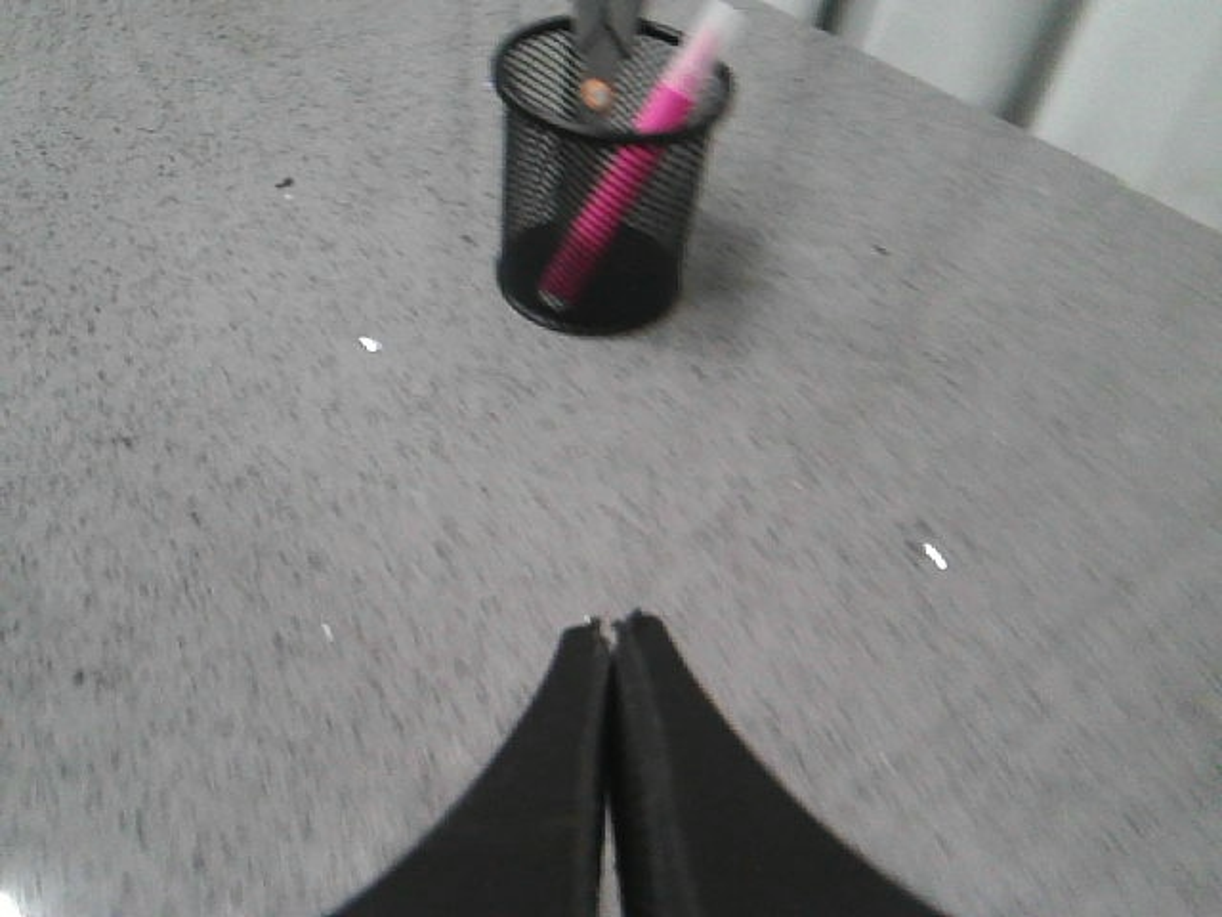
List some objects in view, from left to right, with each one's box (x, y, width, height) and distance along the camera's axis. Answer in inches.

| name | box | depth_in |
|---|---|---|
| black mesh pen holder | [495, 17, 238, 317] | 13.9 |
| pink marker | [538, 0, 205, 311] | 13.8 |
| gray scissors | [573, 0, 70, 115] | 14.1 |

